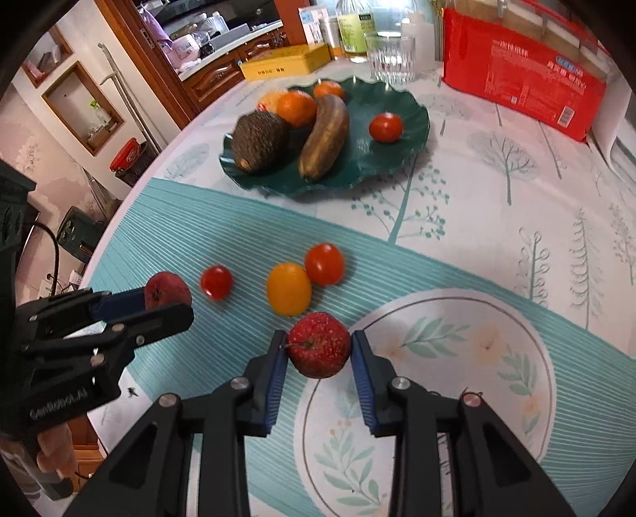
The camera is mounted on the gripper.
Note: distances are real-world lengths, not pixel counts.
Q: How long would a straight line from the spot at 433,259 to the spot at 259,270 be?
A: 140 mm
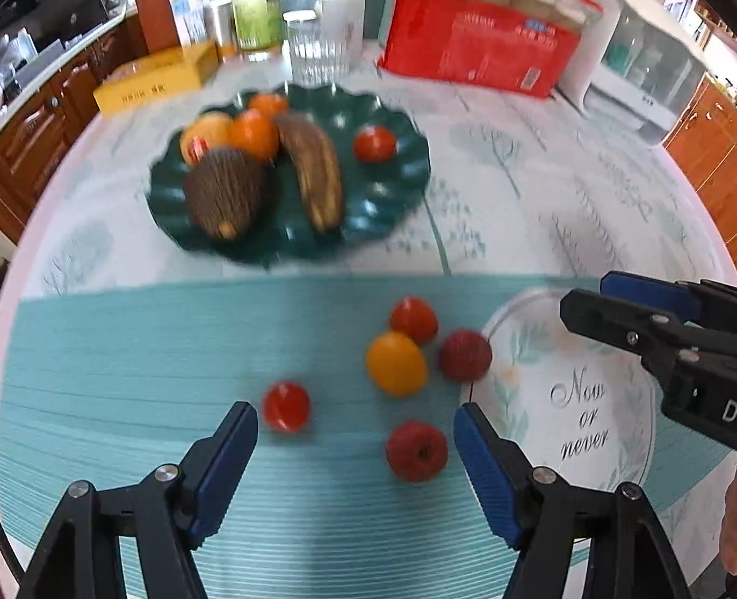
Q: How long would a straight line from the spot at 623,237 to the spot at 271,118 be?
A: 385 mm
